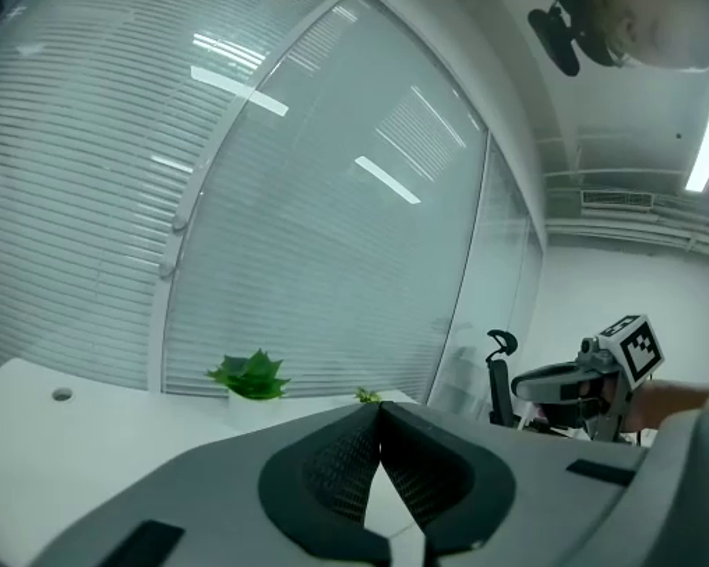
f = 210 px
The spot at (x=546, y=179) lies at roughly 2126 mm from the camera.
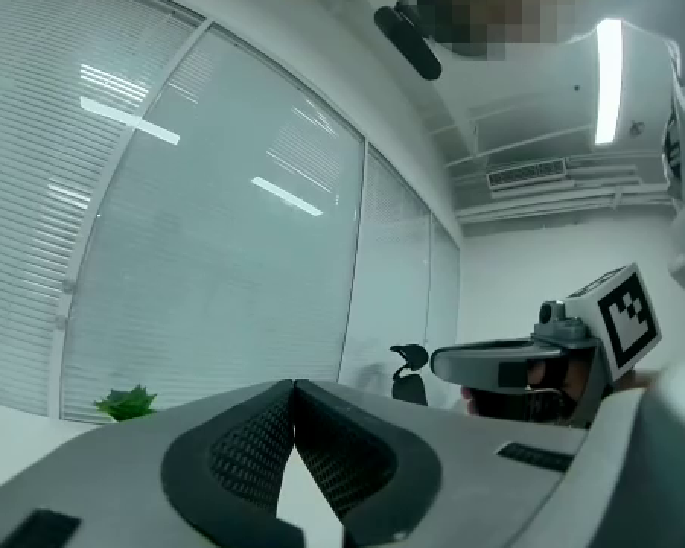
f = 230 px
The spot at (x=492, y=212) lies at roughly 2854 mm from the camera.
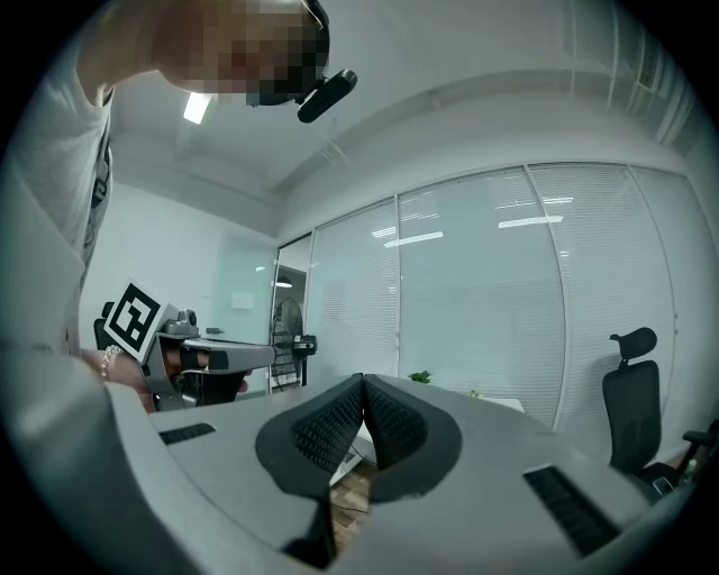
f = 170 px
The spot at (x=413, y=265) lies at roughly 1288 mm from the camera.
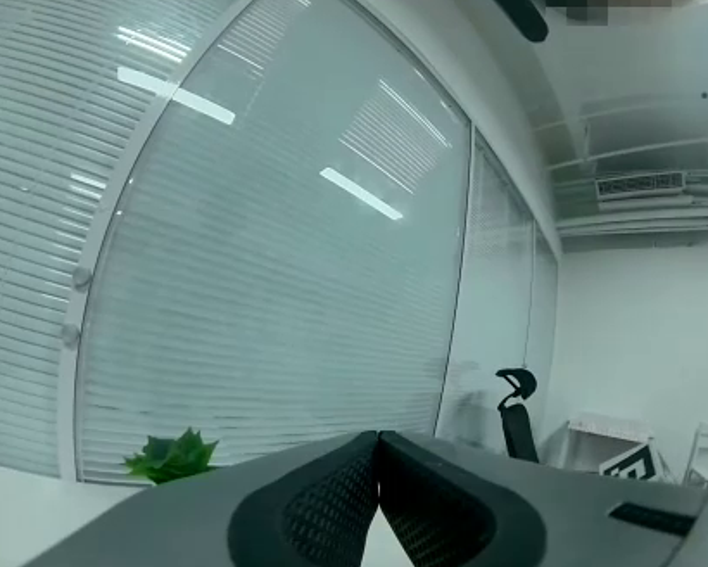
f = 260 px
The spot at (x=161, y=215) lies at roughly 450 mm from the camera.
